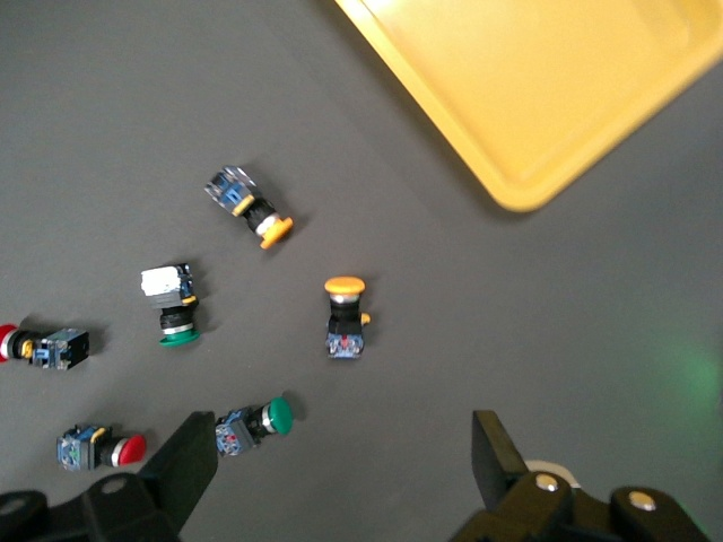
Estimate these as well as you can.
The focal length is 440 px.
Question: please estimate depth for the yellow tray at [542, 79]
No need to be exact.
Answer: ~16 inches

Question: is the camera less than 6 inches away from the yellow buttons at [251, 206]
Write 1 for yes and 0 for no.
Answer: 0

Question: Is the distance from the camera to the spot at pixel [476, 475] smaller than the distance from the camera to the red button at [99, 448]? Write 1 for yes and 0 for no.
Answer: 1

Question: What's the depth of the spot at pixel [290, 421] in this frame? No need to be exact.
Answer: ~18 inches

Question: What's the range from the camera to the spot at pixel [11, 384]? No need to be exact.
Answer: ~18 inches

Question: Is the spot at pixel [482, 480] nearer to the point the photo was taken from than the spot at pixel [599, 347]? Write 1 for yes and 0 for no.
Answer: 1

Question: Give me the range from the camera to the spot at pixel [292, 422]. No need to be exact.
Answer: ~18 inches

